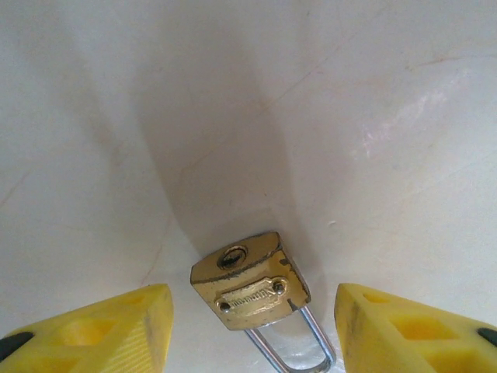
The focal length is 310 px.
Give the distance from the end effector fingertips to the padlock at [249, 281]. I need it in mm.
My estimate: 14 millimeters.

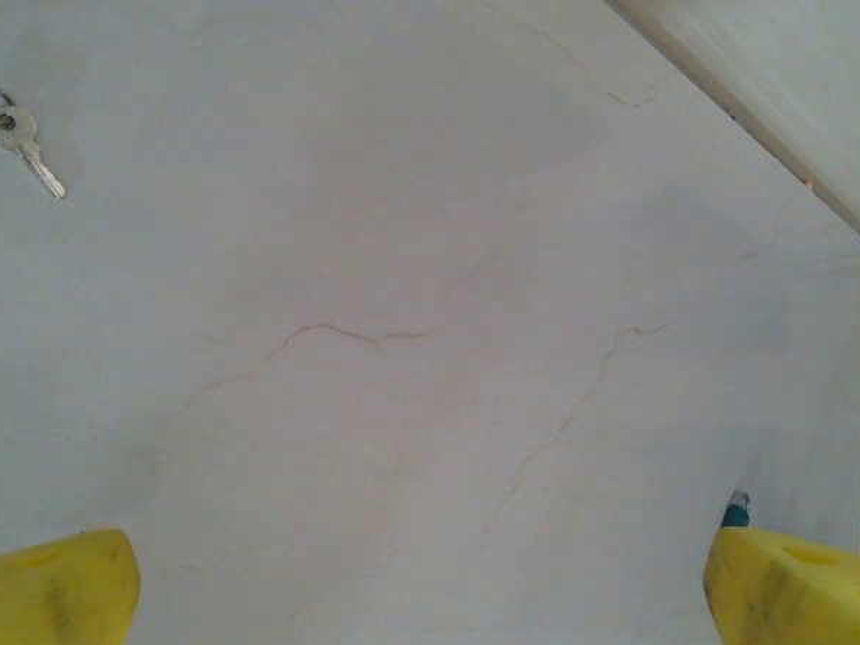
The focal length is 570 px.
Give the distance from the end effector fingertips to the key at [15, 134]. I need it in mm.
My estimate: 212 millimeters.

